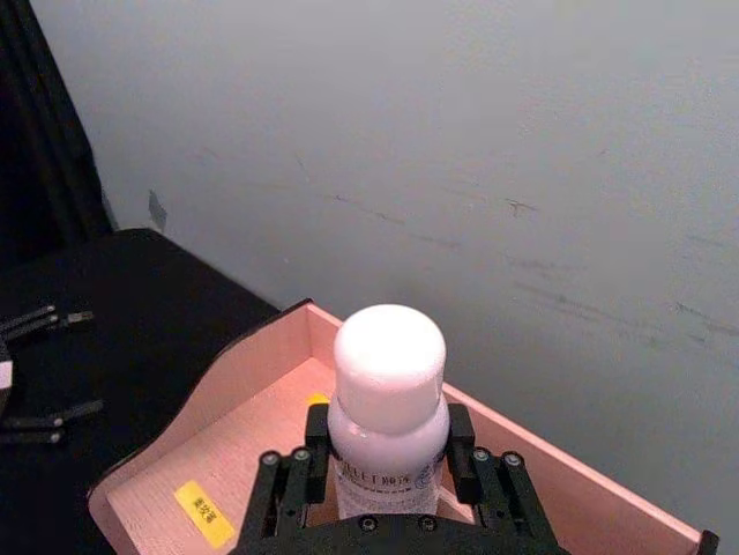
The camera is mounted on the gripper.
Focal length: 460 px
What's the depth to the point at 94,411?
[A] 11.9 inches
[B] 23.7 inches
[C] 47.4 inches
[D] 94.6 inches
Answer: [A] 11.9 inches
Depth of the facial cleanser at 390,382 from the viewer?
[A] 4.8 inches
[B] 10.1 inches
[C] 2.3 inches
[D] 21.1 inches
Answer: [A] 4.8 inches
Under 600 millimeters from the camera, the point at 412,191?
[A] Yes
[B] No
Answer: [A] Yes
